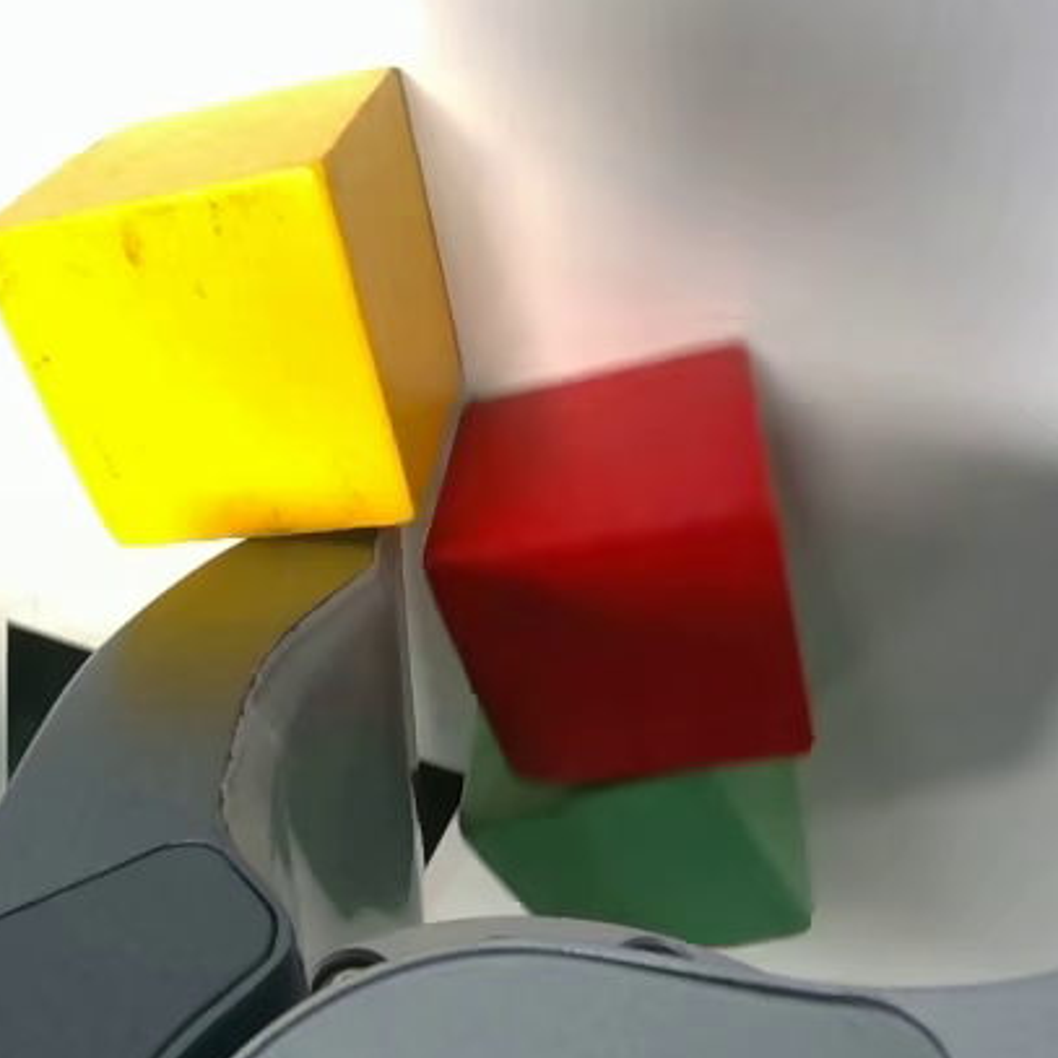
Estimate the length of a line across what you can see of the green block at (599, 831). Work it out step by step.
Real size: about 5.1 cm
Endpoints: (460, 814), (808, 859)
Apparent size = sqrt((808 - 460)^2 + (859 - 814)^2) = 351 px
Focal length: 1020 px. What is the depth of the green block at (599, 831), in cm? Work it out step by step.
Depth = focal length * real size / apparent size = 1020 * 5.1 / 351 = 14.8 cm
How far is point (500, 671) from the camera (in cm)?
12.6
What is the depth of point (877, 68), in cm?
11.2
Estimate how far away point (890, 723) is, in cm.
17.3
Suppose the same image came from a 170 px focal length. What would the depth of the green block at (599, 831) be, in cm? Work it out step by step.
Depth = focal length * real size / apparent size = 170 * 5.1 / 351 = 2.5 cm
